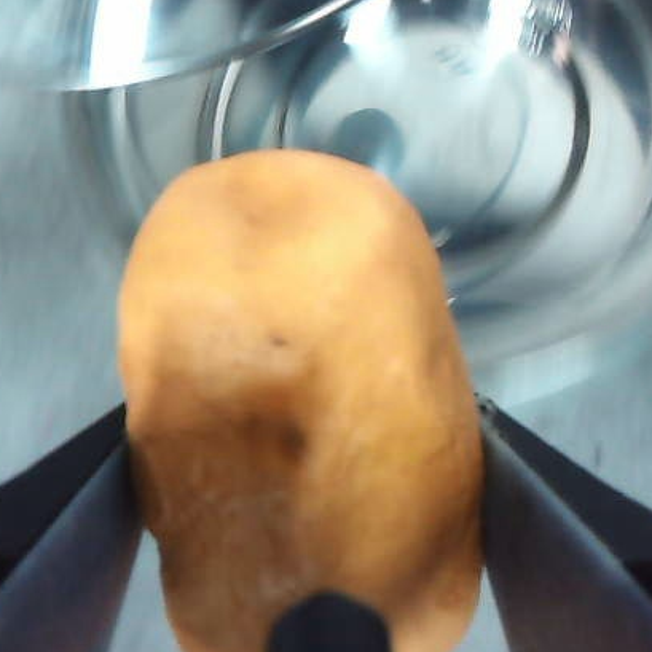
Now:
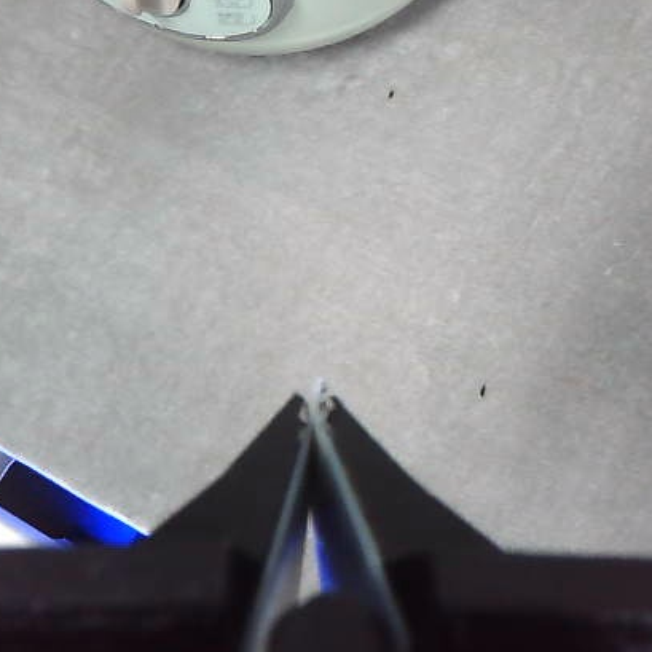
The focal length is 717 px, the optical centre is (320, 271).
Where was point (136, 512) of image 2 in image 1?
out of view
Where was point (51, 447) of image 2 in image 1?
out of view
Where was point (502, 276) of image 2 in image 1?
out of view
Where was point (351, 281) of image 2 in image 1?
out of view
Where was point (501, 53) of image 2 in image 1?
out of view
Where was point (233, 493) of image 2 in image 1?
on the gripper
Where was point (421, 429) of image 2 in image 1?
out of view
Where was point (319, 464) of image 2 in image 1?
on the gripper
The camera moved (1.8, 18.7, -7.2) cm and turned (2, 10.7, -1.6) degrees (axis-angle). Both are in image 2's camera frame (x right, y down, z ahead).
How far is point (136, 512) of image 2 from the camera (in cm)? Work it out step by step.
In image 1: out of view, so can't triangulate
Estimated depth ≈ 34.1 cm
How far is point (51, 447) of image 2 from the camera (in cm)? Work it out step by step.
In image 1: out of view, so can't triangulate
Estimated depth ≈ 35.1 cm
